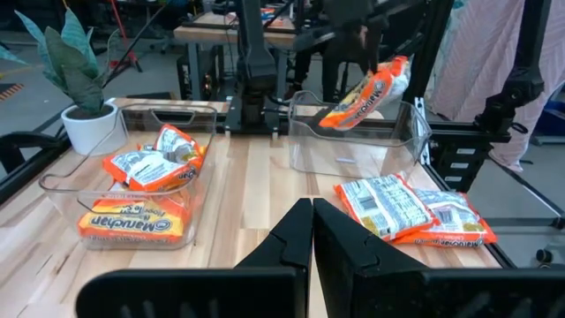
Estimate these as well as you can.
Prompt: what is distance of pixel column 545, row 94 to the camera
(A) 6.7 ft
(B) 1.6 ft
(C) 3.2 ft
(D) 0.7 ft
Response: A

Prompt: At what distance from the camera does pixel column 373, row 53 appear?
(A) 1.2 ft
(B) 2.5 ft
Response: A

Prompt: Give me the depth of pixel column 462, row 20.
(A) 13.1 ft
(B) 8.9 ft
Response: B

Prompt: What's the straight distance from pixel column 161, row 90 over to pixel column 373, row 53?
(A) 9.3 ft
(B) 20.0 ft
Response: A

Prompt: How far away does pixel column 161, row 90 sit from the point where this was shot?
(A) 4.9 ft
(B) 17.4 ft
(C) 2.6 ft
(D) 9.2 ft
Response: D

